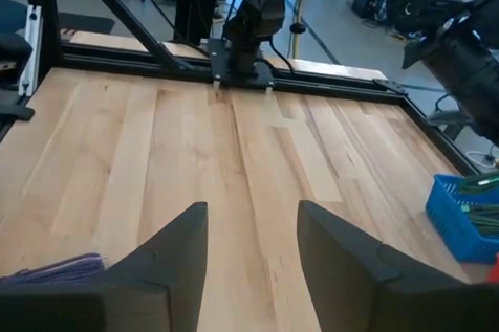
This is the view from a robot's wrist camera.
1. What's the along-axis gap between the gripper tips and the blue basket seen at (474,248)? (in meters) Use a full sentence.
Depth-wise, along the approach, the blue basket seen at (474,248) lies in front of the fingers by 0.241 m.
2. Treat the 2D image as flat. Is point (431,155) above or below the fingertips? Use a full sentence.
Point (431,155) appears above the fingertips in the 2D image.
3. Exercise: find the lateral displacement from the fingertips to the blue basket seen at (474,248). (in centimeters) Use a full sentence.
The lateral move that lines the hand up with the blue basket seen at (474,248) is 28.5 cm to the right.
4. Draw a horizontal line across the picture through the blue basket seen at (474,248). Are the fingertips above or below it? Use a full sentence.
The fingertips appear above the blue basket seen at (474,248) in the picture.
